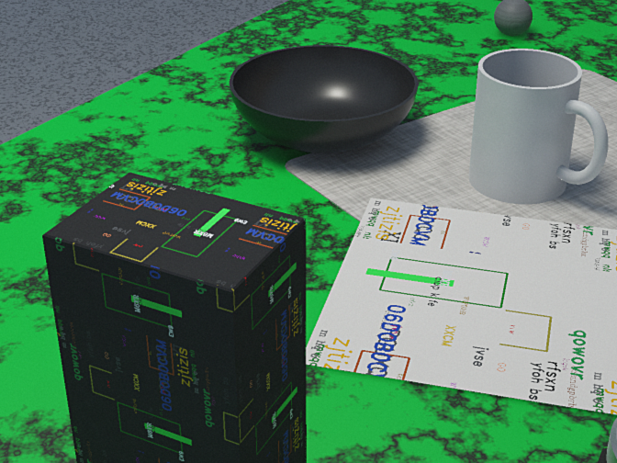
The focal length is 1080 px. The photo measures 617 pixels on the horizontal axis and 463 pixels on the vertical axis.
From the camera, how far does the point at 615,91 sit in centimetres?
100.1

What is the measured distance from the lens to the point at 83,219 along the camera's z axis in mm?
500

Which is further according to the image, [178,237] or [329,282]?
[329,282]

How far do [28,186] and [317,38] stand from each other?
390 mm

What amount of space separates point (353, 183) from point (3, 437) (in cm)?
35.6

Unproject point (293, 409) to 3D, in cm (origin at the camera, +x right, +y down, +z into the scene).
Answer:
(-0.8, 9.0, 54.5)

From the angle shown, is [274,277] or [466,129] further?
[466,129]

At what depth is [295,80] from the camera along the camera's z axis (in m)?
0.965

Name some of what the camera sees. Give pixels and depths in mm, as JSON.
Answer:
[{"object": "mug", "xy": [530, 127], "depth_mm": 787}, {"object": "ball", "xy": [513, 16], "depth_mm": 1097}, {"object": "bowl", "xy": [323, 95], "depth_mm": 965}]

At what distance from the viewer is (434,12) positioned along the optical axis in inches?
46.63

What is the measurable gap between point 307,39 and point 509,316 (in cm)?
50.5

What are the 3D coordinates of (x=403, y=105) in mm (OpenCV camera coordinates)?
(76, -101, 859)

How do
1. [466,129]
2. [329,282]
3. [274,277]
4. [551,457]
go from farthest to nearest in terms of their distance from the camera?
[466,129]
[329,282]
[551,457]
[274,277]

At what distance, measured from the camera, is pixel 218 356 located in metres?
0.473

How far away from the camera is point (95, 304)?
0.495 m

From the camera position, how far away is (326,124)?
0.834 meters

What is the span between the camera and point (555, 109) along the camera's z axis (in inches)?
30.81

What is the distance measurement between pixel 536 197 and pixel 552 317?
0.488 feet
